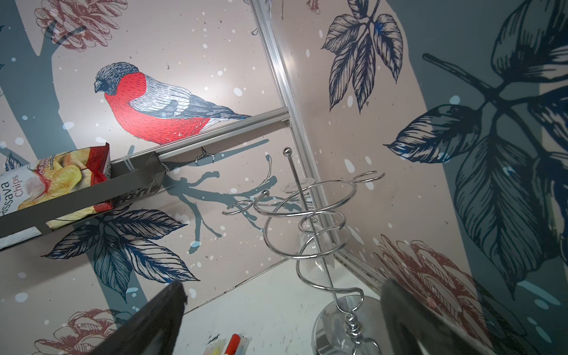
(1) Robot, is the chrome spiral stand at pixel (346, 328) under 0.2 m from your finger tips? Yes or no?
Solution: no
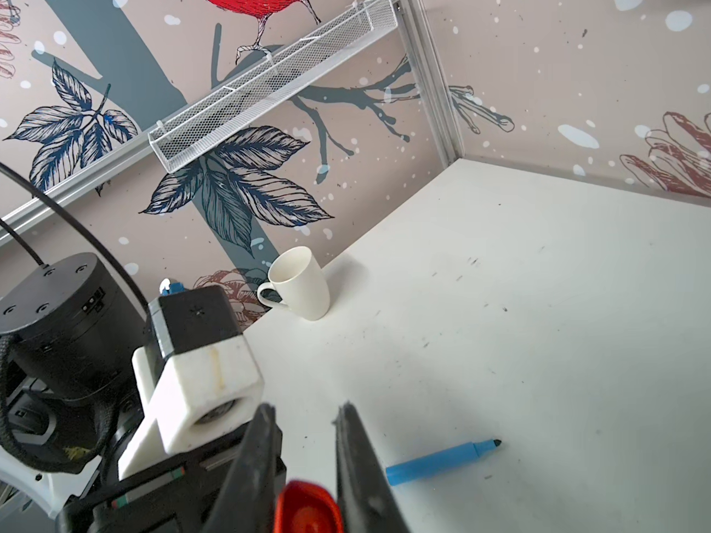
(2) Robot, is the red cap under 0.018 m from your finger tips? Yes or no?
Solution: no
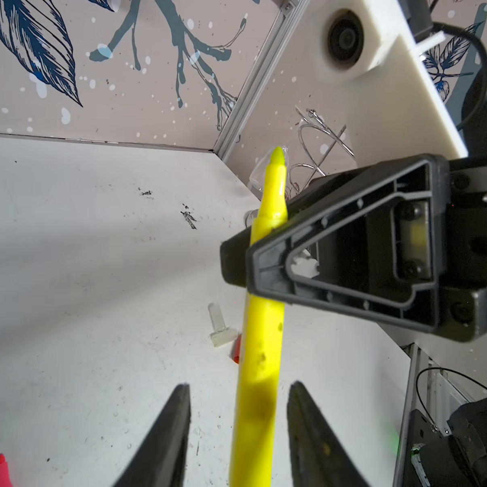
(3) Robot, is the yellow pen under 0.01 m from your finger tips? Yes or no?
Solution: no
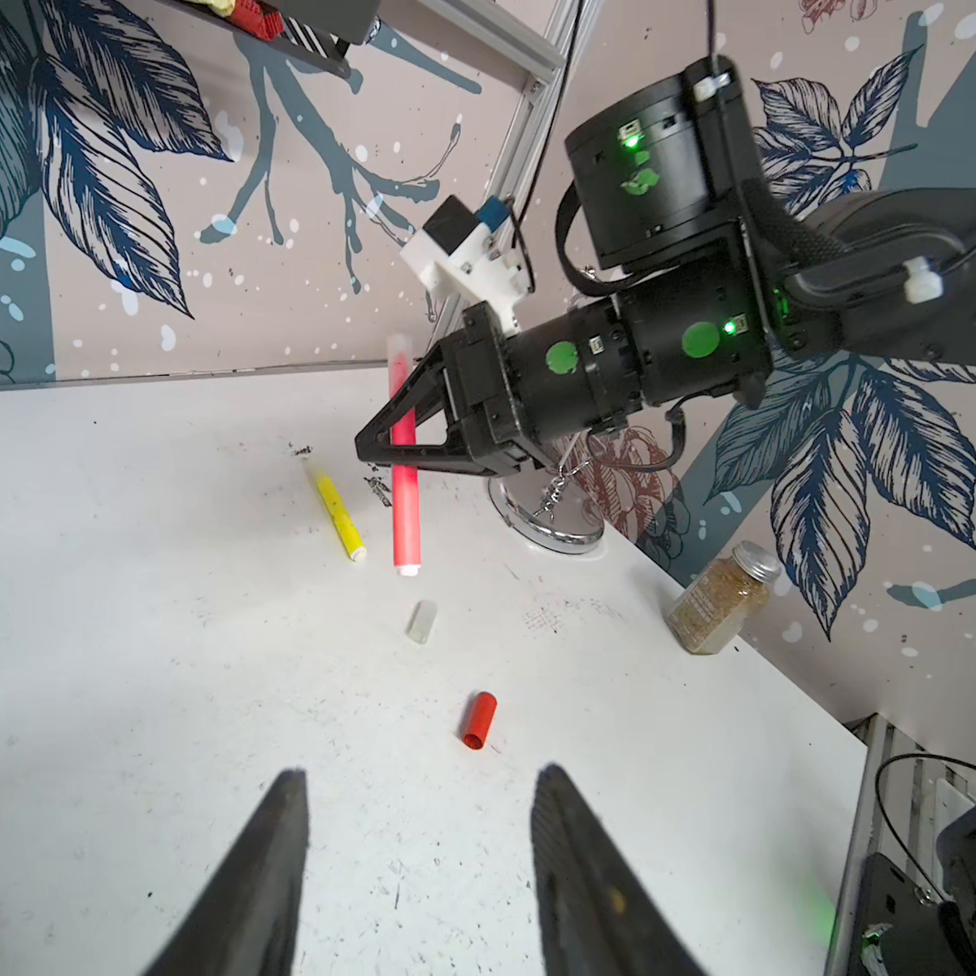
(4) Robot, is the red cap under 0.6 m from your finger tips? Yes or no?
Solution: yes
